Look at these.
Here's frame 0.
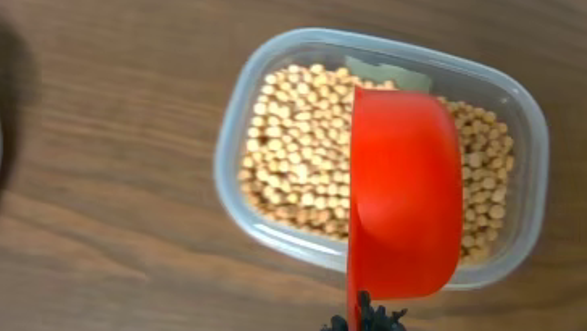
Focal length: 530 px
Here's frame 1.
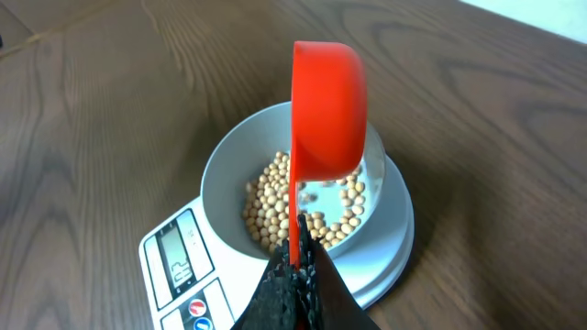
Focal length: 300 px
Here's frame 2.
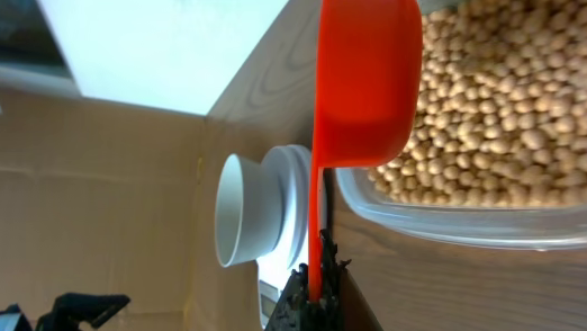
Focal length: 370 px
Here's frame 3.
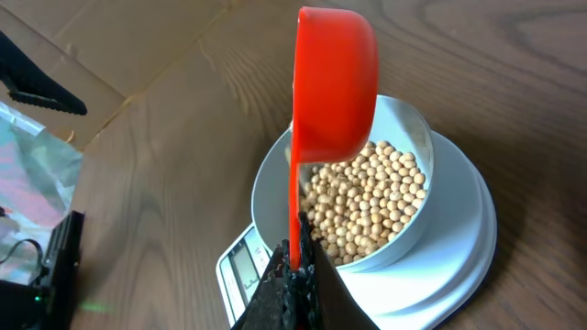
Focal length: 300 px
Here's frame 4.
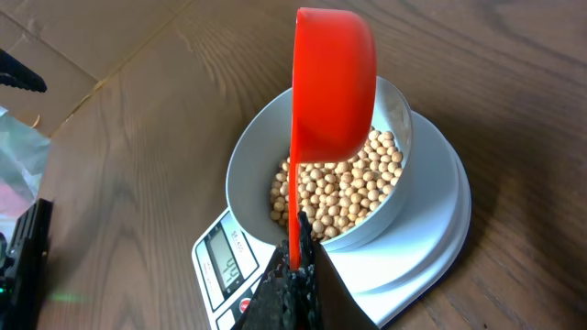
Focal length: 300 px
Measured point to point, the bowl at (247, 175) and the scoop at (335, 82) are 12.1 centimetres apart.
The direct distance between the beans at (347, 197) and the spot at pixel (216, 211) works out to 17.4 centimetres.
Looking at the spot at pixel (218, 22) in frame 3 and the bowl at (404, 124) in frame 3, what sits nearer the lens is the bowl at (404, 124) in frame 3.
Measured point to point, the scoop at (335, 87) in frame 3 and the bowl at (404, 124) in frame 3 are 9.4 centimetres apart.
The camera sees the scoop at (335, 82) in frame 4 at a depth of 10.2 centimetres.
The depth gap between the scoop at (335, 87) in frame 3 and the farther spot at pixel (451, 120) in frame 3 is 14.5 centimetres.
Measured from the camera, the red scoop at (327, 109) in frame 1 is 10.3 centimetres away.
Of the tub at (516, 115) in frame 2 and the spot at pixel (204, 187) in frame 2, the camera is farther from the spot at pixel (204, 187) in frame 2.
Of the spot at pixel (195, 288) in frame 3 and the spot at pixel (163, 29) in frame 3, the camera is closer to the spot at pixel (195, 288) in frame 3.
